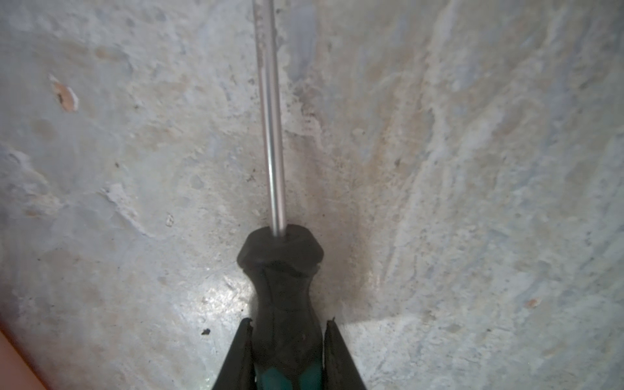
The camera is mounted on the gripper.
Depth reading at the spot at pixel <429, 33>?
about 7.0 cm
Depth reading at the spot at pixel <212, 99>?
about 7.6 cm
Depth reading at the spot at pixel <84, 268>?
about 9.4 cm
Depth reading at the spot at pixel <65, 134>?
about 8.0 cm
